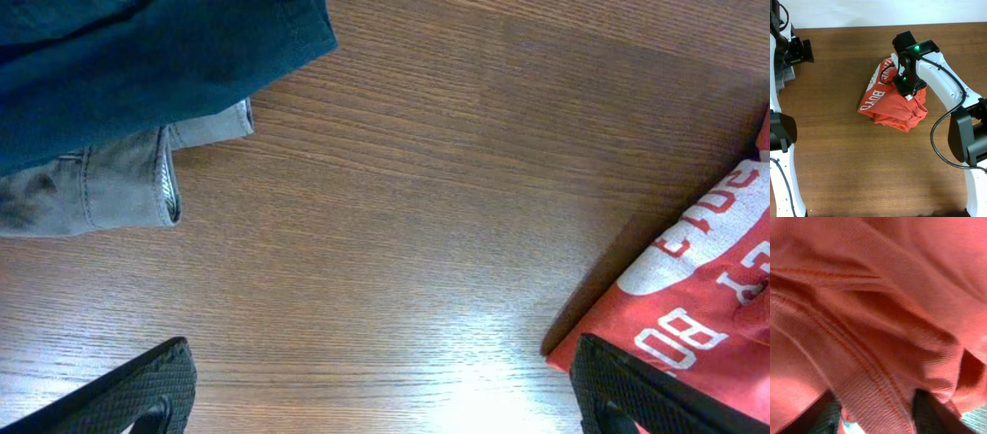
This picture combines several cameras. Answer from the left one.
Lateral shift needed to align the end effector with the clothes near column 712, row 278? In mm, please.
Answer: It comes to 224 millimetres to the right.
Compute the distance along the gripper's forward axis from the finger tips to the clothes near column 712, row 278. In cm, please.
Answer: 15.0 centimetres or so.
